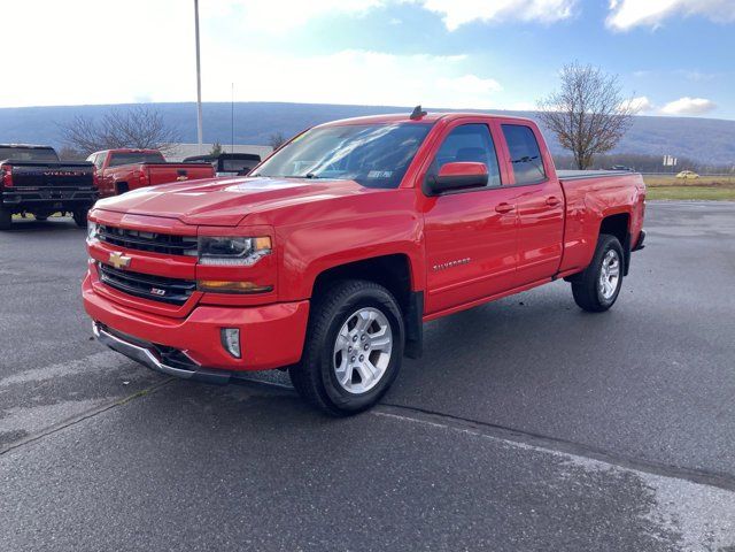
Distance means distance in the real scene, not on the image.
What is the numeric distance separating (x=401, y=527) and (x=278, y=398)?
1.66m

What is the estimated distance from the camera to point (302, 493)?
2961 millimetres

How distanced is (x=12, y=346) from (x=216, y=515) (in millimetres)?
3378

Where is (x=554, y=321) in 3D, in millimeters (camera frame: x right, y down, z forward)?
(1898, 461, 6230)

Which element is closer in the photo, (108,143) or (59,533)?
(59,533)

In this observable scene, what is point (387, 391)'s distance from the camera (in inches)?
162

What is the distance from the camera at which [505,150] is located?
200 inches

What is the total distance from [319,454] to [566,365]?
7.84ft

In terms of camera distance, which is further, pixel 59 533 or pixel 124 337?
pixel 124 337

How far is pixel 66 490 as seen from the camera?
298cm

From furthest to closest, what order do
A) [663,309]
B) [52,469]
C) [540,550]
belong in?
[663,309] > [52,469] > [540,550]

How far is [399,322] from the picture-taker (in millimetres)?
4008

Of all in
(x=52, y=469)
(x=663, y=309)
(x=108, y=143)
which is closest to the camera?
(x=52, y=469)

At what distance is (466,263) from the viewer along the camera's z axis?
14.9 feet

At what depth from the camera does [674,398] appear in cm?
415

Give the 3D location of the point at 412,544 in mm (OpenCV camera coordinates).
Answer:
(191, 1130, 2580)

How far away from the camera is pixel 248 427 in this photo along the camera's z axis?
3691mm

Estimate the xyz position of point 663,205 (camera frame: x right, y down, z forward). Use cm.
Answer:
(1285, -307, 2662)

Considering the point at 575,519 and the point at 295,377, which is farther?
the point at 295,377

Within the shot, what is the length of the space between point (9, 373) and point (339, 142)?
3040 millimetres

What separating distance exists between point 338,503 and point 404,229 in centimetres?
178

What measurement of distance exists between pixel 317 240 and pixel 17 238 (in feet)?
37.8

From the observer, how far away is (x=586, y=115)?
126ft
